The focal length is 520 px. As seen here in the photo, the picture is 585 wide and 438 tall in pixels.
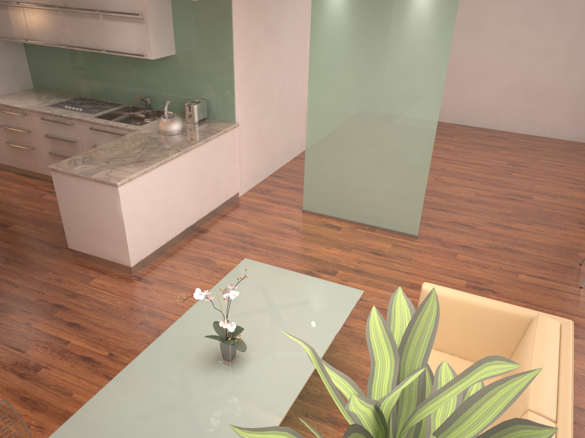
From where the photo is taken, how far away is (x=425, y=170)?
16.6ft

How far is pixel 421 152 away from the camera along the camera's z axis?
5020mm

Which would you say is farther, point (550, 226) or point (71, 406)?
point (550, 226)

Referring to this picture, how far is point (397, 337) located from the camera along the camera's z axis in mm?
1013

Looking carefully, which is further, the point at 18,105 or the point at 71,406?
the point at 18,105

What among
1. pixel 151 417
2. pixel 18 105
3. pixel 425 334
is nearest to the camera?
pixel 425 334

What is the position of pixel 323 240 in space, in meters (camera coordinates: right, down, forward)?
(0.32, 0.22, 5.29)

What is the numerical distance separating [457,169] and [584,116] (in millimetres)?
2708

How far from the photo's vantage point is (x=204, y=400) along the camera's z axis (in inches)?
101

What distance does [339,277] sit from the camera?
4673 millimetres

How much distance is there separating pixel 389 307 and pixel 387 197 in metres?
4.40

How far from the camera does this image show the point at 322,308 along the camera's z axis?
10.8 feet

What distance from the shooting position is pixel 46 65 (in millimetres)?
6606

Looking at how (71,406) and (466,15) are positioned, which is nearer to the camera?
(71,406)

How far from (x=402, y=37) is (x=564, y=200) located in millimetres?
3195

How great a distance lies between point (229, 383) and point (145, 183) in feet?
7.80

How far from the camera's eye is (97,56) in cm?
621

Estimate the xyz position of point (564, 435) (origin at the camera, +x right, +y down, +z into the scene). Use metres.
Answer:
(1.17, 0.93, 2.14)

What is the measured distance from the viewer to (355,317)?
4130mm

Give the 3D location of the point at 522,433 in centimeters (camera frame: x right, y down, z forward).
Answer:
(41, 38, 90)

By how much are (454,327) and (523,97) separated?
21.8ft

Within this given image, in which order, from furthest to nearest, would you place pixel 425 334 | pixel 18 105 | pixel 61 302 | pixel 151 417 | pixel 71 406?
pixel 18 105
pixel 61 302
pixel 71 406
pixel 151 417
pixel 425 334

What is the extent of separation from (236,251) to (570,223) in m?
3.75
